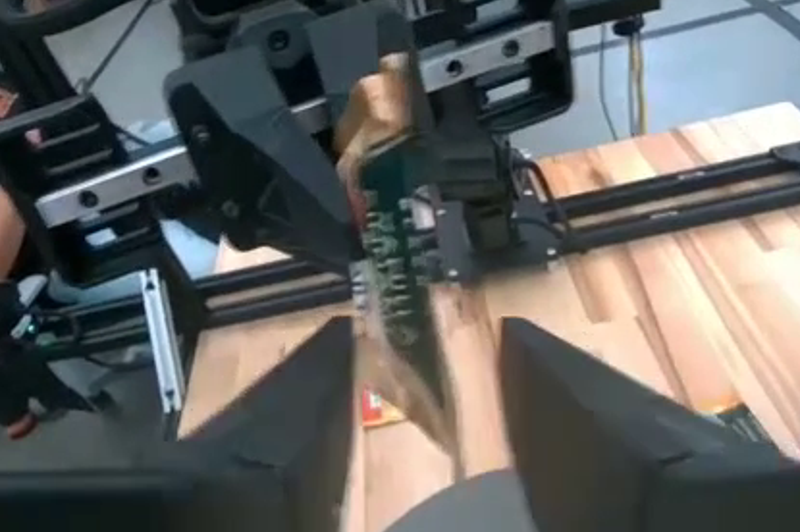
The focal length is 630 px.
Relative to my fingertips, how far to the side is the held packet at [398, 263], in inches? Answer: It comes to 0.2 in to the left.
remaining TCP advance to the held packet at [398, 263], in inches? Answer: Looks like 0.6 in.
